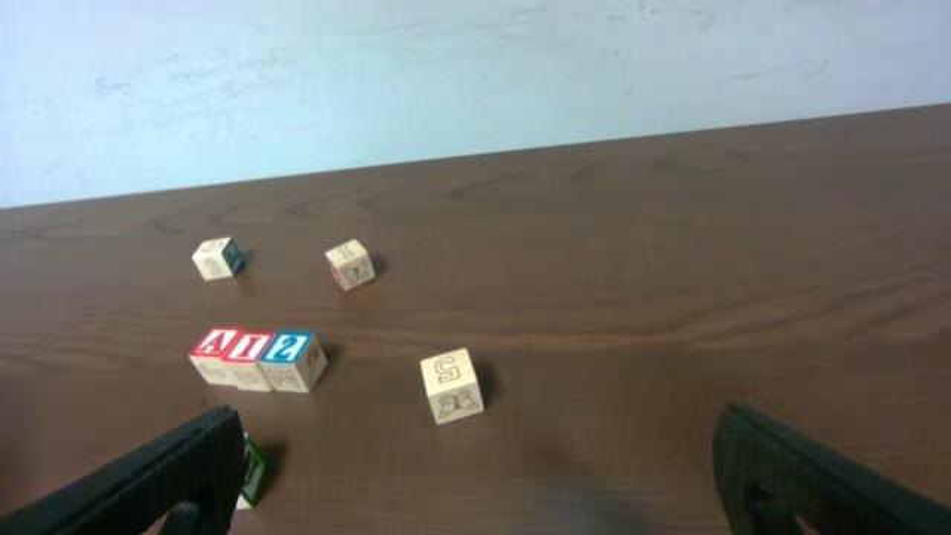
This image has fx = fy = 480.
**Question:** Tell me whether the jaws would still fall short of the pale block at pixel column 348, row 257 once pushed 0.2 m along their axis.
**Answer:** yes

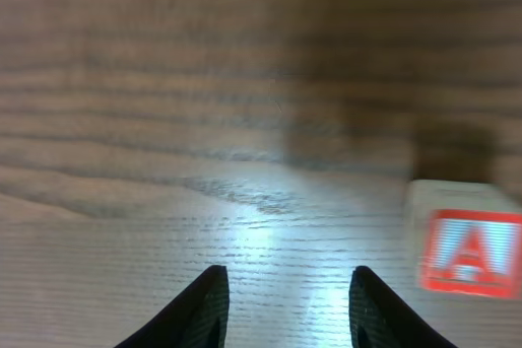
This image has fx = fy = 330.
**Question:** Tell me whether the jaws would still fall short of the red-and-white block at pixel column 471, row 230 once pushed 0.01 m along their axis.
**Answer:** yes

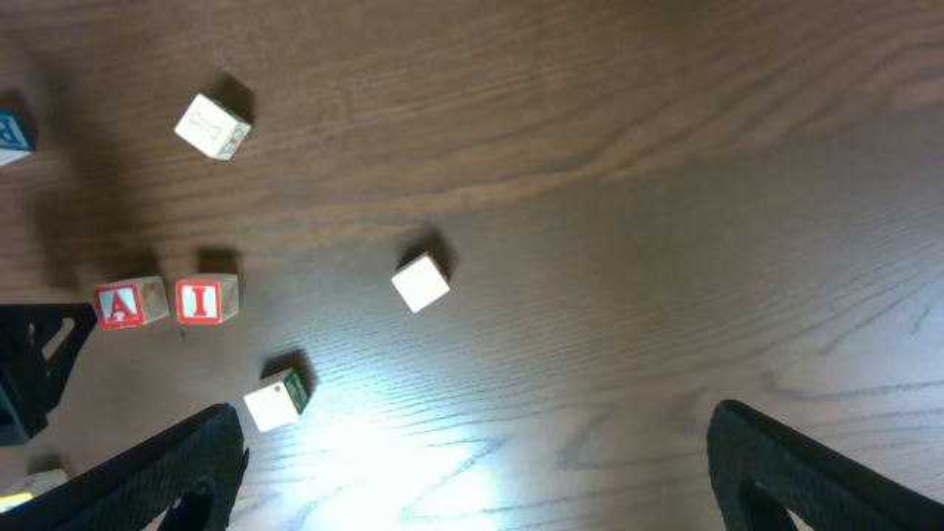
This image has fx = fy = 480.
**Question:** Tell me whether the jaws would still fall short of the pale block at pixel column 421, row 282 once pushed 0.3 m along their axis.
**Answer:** no

